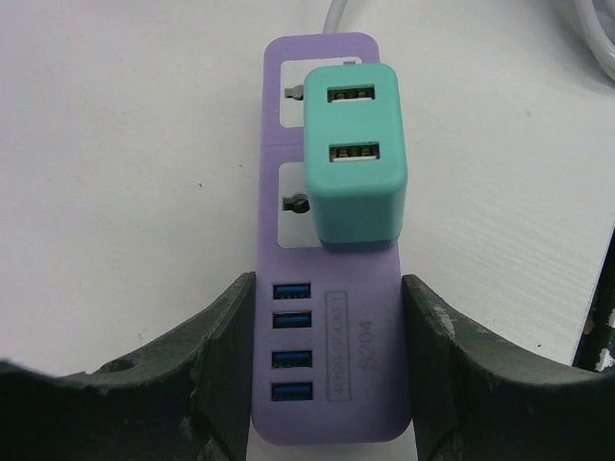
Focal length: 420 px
Q1. Estimate the camera's range to point x=357, y=86.
A. 0.318 m
B. 0.544 m
C. 0.186 m
D. 0.108 m
A1. D

Q2. Report the depth value at point x=42, y=101.
A. 0.229 m
B. 0.137 m
A2. A

Q3. Tell me the distance between point x=185, y=36 and point x=12, y=132.
A. 0.038 m
B. 0.062 m
C. 0.103 m
A3. C

Q4. Quick check: how far is point x=482, y=56 from point x=357, y=86?
A. 0.145 m
B. 0.268 m
C. 0.496 m
A4. A

Q5. How far is point x=42, y=199 from me, looking through this camera?
A. 0.202 m
B. 0.097 m
A5. A

Q6. Point x=482, y=56: less than 0.3 m from camera?
A. Yes
B. No
A6. A

Q7. the depth at point x=185, y=36?
A. 0.163 m
B. 0.242 m
C. 0.074 m
D. 0.110 m
A7. B

Q8. So is point x=12, y=132 further from the camera than 0.42 m, would you say?
A. No
B. Yes
A8. A

